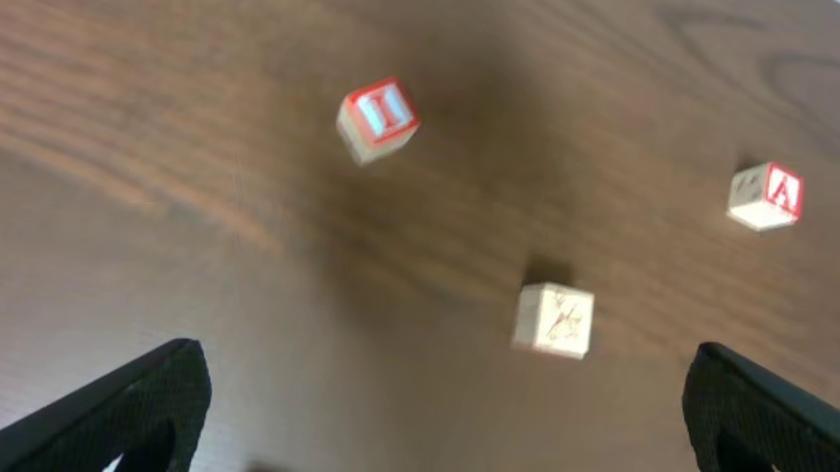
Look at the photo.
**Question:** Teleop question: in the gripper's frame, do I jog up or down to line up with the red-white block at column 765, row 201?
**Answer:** down

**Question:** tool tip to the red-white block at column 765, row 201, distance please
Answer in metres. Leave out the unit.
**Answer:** 0.316

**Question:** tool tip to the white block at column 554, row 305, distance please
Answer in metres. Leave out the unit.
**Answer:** 0.186

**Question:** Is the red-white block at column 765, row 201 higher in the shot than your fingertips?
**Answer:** yes

